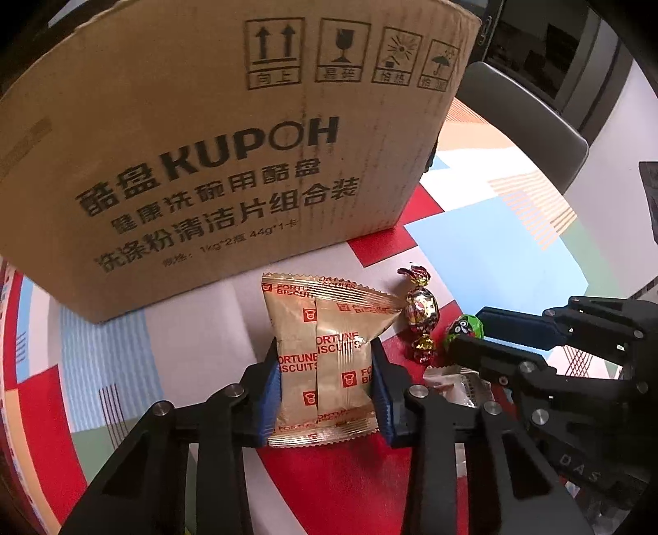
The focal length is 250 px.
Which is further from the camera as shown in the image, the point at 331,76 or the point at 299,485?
the point at 299,485

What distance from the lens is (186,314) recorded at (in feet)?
0.45

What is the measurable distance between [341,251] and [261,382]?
0.10 meters

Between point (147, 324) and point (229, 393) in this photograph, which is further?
point (147, 324)

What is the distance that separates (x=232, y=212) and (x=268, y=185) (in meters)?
0.02

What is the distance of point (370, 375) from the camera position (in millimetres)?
99

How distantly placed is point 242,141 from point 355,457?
0.499 ft

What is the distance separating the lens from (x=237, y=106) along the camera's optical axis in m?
0.06

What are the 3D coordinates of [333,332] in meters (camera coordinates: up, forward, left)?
(-0.021, 0.101, -0.003)

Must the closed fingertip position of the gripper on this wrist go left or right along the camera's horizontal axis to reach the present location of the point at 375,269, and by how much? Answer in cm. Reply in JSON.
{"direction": "right", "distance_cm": 3.2}

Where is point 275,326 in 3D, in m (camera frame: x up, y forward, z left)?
(-0.020, 0.104, 0.021)

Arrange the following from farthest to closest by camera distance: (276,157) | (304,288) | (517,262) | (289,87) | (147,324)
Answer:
(517,262) → (147,324) → (304,288) → (276,157) → (289,87)

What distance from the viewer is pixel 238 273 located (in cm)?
14.8

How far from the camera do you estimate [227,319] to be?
139mm

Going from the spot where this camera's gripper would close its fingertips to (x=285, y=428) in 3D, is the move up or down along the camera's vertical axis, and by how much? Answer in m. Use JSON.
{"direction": "down", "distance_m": 0.032}

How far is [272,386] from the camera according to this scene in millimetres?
87

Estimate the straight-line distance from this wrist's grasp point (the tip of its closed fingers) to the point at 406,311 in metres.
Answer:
0.05

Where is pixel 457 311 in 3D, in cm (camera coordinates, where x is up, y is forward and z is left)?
(-2.1, 15.4, -8.8)

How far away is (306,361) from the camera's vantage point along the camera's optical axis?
0.10 metres

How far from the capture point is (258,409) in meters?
0.07

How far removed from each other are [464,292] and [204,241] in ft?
0.55

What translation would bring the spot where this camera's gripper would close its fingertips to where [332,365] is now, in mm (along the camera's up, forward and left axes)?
(1, -33, -3)

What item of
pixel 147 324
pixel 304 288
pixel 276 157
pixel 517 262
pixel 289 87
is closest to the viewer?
pixel 289 87

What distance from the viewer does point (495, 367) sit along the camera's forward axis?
8.9 centimetres

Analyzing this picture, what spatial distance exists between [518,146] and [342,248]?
53.4 cm

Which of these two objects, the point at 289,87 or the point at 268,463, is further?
the point at 268,463
